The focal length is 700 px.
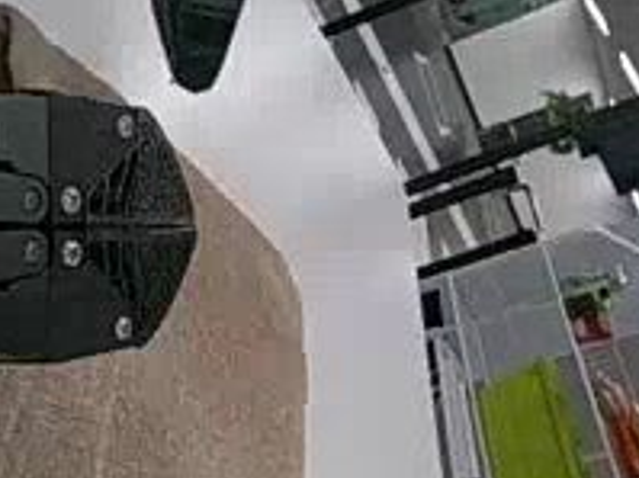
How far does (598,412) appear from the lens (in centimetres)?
151.3

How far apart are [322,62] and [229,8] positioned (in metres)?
0.530

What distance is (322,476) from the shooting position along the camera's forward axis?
16.35 inches

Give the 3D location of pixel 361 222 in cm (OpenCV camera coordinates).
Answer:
(4.2, -1.6, 67.3)

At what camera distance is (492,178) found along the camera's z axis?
2.514 meters

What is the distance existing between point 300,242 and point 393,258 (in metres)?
0.256

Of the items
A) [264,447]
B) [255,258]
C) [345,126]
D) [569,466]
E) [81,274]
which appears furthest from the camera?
[569,466]

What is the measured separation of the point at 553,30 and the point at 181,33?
958.0 centimetres

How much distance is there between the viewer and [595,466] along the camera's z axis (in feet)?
4.930

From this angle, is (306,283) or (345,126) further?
(345,126)

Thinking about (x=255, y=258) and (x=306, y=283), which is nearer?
(x=255, y=258)

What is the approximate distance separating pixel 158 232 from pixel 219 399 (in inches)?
3.67

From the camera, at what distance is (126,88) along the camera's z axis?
363mm

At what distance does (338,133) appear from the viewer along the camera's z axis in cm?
70.6

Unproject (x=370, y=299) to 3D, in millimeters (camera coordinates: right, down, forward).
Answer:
(47, 53, 615)

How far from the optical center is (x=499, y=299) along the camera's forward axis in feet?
7.189

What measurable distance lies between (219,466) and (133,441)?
0.037 m

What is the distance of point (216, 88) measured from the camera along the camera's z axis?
0.461m

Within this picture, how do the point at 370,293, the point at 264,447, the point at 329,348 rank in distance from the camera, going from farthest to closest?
1. the point at 370,293
2. the point at 329,348
3. the point at 264,447

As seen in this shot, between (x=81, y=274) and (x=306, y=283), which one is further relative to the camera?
(x=306, y=283)

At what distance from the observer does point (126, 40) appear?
1.234 ft

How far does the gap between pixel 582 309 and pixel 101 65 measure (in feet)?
5.626

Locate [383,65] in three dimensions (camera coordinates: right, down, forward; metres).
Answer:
(0.565, -1.505, 6.004)
